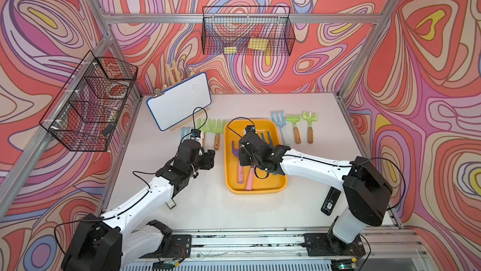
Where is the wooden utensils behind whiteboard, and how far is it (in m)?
(171, 75), 0.907 m
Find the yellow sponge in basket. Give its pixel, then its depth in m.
(260, 44), 0.914 m
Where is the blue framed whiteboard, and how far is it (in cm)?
(192, 93), 92.3 cm
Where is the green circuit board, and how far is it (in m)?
(166, 265), 0.716 m
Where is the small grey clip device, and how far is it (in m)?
(170, 203), 0.821 m
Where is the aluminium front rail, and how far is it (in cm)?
(277, 255), 73.9 cm
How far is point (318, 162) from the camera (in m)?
0.538
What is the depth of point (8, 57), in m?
0.533
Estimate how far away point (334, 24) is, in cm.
95.9
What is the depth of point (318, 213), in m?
0.831
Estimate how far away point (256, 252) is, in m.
0.741
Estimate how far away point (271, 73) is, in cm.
116.8
